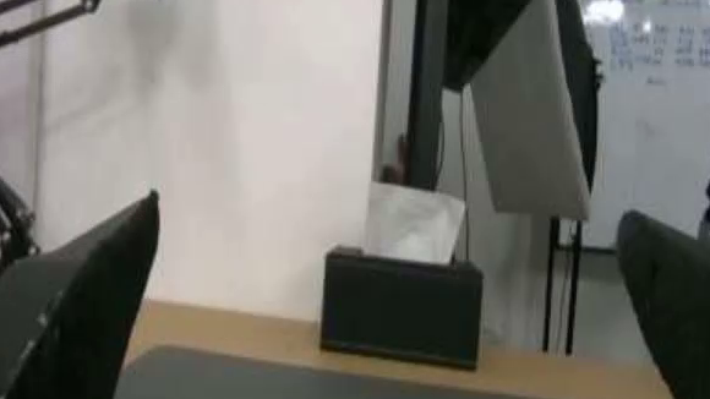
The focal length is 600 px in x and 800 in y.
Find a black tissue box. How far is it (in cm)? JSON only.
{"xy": [388, 307], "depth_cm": 73.8}
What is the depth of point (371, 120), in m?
0.884
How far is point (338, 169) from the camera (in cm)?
89.0
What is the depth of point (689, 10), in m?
2.630
